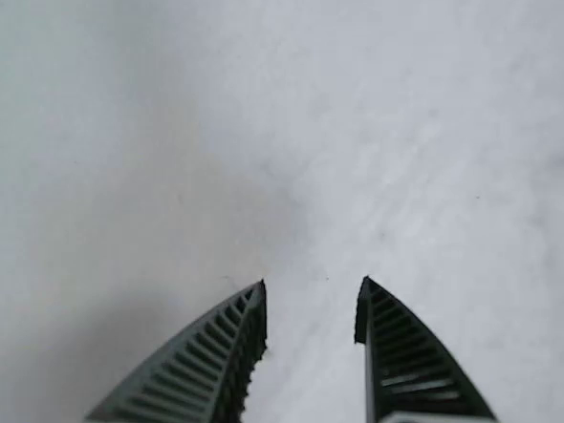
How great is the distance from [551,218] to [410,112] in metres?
0.06

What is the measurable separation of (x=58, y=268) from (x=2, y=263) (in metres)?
0.02

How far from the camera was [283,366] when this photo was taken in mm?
157

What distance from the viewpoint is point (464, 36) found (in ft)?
0.54

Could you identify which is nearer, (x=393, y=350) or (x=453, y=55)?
(x=393, y=350)

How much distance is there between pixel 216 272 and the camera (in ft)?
0.52

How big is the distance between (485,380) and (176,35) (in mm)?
170

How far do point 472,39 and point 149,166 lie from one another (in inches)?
5.11

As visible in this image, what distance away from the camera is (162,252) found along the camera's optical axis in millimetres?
160

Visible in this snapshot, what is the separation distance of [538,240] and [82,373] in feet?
0.56

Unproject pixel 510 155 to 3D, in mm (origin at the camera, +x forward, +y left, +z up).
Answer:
(160, -84, 21)

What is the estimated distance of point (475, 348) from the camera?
0.16 meters

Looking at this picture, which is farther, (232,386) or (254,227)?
(254,227)

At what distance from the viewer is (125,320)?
15.9 cm

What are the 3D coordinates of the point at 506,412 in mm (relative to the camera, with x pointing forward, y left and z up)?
(154, -79, -71)

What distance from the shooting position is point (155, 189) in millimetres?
162

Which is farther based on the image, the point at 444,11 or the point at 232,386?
the point at 444,11

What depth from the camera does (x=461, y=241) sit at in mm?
158

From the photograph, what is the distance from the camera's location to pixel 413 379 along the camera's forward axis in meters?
0.09

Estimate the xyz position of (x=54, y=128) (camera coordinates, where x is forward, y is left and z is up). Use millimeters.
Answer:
(165, 86, 31)

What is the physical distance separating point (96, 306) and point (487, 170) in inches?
5.97
